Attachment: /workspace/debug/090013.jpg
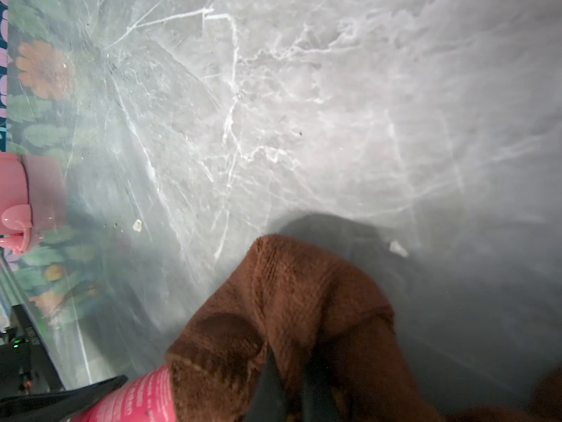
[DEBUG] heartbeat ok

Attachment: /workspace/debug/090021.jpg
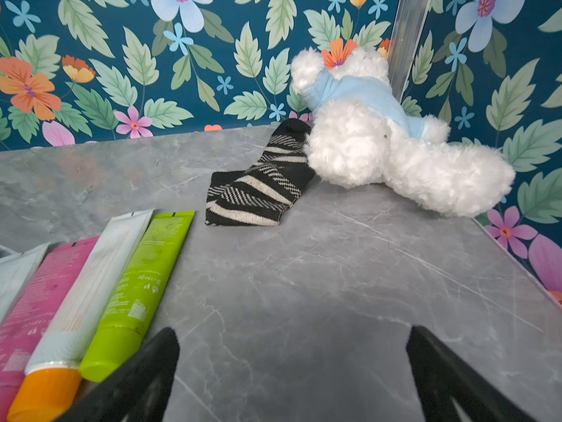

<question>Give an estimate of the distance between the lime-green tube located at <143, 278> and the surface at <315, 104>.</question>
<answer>24.0 cm</answer>
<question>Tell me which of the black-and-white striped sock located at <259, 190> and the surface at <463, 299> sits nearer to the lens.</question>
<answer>the surface at <463, 299></answer>
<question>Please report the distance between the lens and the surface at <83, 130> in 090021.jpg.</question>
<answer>41.0 cm</answer>
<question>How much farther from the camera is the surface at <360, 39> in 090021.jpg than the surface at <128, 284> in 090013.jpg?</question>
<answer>20.2 cm</answer>
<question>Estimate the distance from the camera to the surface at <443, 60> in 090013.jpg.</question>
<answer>7.2 cm</answer>
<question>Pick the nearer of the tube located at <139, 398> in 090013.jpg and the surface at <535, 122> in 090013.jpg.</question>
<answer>the surface at <535, 122> in 090013.jpg</answer>
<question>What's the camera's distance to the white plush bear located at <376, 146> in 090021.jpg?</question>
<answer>19.7 cm</answer>
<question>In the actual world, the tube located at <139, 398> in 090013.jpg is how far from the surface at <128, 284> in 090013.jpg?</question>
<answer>8.2 cm</answer>
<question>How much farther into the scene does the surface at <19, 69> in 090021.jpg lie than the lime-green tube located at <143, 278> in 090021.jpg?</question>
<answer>15.1 cm</answer>
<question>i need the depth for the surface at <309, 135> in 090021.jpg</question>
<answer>20.3 cm</answer>
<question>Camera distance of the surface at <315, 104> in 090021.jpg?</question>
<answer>27.2 cm</answer>
